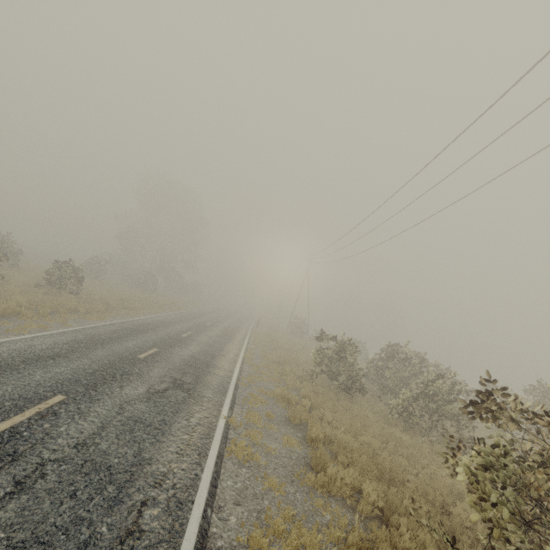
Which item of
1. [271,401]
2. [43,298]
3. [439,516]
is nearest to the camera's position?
[439,516]

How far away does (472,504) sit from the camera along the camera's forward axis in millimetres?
4230

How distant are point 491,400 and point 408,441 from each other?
6482 millimetres

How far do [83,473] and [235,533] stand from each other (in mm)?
2577

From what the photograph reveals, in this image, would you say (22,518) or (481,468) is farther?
(481,468)

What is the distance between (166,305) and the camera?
29.5m

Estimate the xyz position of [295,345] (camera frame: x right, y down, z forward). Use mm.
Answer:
(2018, 7000, 27484)

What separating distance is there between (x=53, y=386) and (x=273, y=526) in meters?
5.81

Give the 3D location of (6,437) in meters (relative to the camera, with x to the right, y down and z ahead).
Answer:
(-4.43, 2.69, 4.54)

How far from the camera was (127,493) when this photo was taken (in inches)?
167

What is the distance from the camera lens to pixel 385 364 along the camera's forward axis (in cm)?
1747

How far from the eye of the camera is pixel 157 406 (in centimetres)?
712

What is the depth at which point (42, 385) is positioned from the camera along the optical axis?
254 inches

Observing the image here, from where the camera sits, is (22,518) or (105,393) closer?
(22,518)

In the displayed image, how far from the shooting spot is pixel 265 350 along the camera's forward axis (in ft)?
67.6

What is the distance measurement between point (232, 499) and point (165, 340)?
10.1 metres

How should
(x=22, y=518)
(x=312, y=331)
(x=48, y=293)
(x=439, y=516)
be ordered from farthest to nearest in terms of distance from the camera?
(x=312, y=331), (x=48, y=293), (x=439, y=516), (x=22, y=518)

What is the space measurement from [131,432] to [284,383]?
8902mm

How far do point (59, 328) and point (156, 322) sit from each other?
6.63 meters

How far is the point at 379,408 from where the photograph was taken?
12781 mm

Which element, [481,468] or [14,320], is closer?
[481,468]
